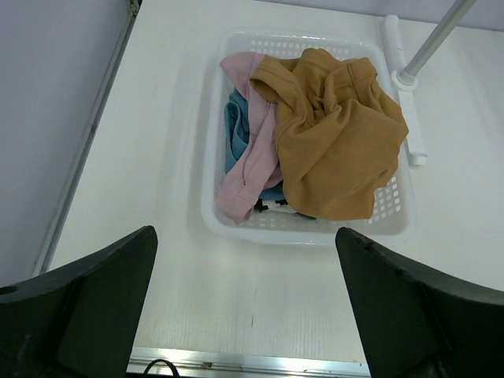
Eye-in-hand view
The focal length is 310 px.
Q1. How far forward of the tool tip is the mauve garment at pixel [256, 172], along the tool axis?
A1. 18.4 cm in the pointing direction.

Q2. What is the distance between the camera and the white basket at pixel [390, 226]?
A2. It's about 39.3 cm away.

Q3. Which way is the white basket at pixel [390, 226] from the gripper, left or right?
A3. Should be right.

